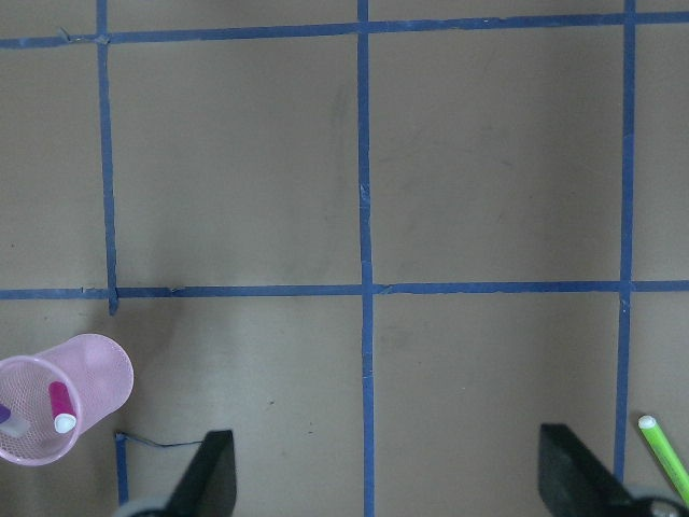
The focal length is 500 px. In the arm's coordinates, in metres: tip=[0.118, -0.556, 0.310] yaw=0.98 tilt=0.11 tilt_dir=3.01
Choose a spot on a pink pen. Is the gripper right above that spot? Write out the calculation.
Pink pen: pixel (62, 411)
Going straight down, the gripper lands at: (377, 314)
Gap right in the image ≈ -0.256 m
Gap up in the image ≈ -0.065 m
Image right, in the arm's axes = (cos(yaw), sin(yaw)) = (cos(0.98), sin(0.98)) = (0.557, 0.830)
Image up, in the arm's axes = (-sin(yaw), cos(yaw)) = (-0.830, 0.557)
Move = gap right × image right + gap up × image up = -0.256 × (0.557, 0.830) + (-0.065) × (-0.830, 0.557) = (-0.089, -0.249) m
Target = tip + move = (0.118, -0.556) + (-0.089, -0.249) = (0.029, -0.805) m
Length of the move = √((-0.089)² + (-0.249)²) = 0.264 m
Lined up (within 0.02 m)? 0.264 ≥ 0.02, so no
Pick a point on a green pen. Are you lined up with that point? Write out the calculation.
Green pen: pixel (651, 431)
Going straight down, the gripper lands at: (377, 314)
Gap right in the image ≈ 0.250 m
Gap up in the image ≈ -0.111 m
Image right, in the arm's axes = (cos(yaw), sin(yaw)) = (cos(0.98), sin(0.98)) = (0.557, 0.830)
Image up, in the arm's axes = (-sin(yaw), cos(yaw)) = (-0.830, 0.557)
Move = gap right × image right + gap up × image up = 0.250 × (0.557, 0.830) + (-0.111) × (-0.830, 0.557) = (0.231, 0.146) m
Target = tip + move = (0.118, -0.556) + (0.231, 0.146) = (0.349, -0.410) m
Length of the move = √(0.231² + 0.146²) = 0.273 m
Lined up (within 0.02 m)? 0.273 ≥ 0.02, so no
